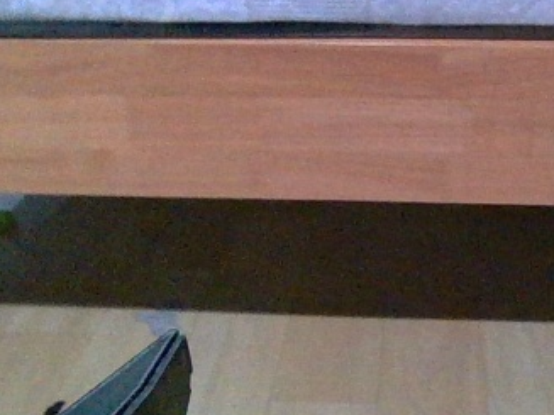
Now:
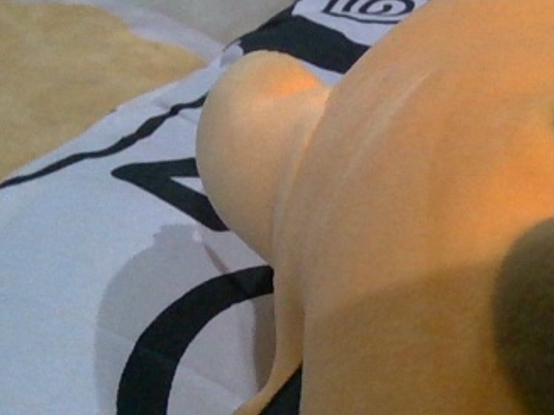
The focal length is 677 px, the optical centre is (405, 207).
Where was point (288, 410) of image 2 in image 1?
on the gripper
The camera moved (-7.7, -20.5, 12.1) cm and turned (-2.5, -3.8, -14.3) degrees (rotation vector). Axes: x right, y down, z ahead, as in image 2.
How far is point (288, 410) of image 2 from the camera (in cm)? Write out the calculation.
Match in image 1: it moves with the camera, so can't triangulate
Depth ≈ 7.7 cm
